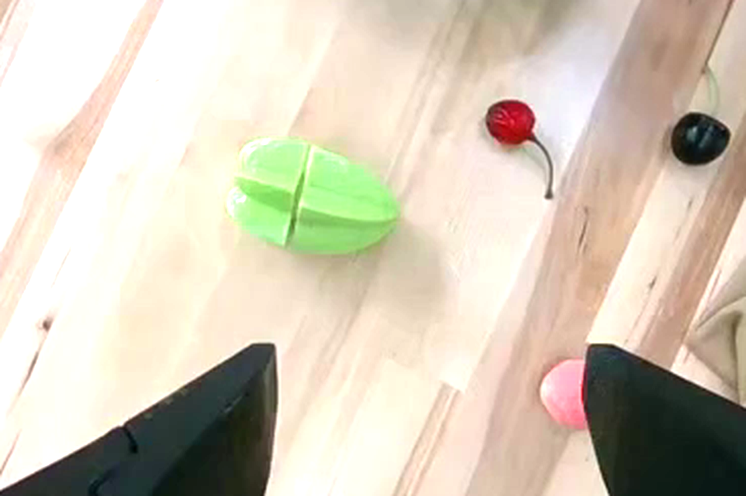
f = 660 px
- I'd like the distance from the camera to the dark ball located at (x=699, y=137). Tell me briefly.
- Looks like 31.1 cm.
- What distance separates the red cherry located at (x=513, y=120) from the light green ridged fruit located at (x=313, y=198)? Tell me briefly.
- ~10.4 cm
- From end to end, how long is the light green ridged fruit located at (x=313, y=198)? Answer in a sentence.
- It's about 7.7 cm long.
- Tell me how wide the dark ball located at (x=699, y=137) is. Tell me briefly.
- Looks like 2.6 cm.
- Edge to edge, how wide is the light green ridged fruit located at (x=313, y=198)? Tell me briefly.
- Best guess: 4.7 cm.
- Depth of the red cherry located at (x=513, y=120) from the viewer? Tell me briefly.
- Estimated at 31.6 cm.
